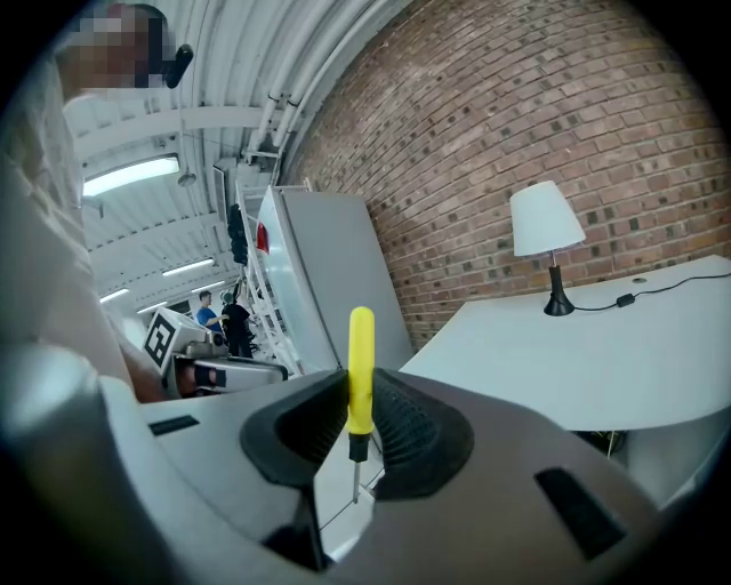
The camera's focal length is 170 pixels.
At which pixel can you see the screwdriver, and how far away, in cm?
361,366, 11 cm

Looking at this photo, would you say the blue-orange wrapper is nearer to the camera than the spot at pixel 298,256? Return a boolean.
I don't see a blue-orange wrapper.

